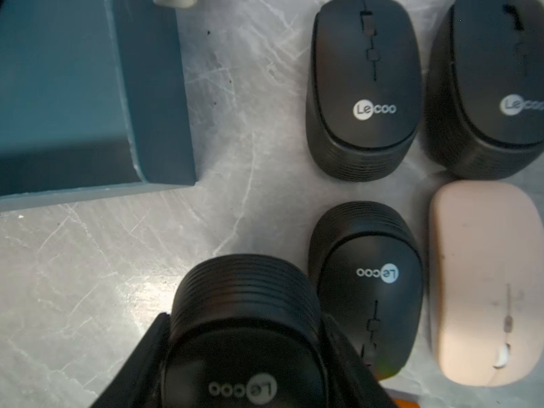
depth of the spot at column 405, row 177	14.9 centimeters
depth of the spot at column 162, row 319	8.0 centimeters
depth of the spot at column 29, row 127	13.9 centimeters
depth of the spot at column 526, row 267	12.8 centimeters
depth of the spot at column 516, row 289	12.7 centimeters
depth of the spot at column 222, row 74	14.4 centimeters
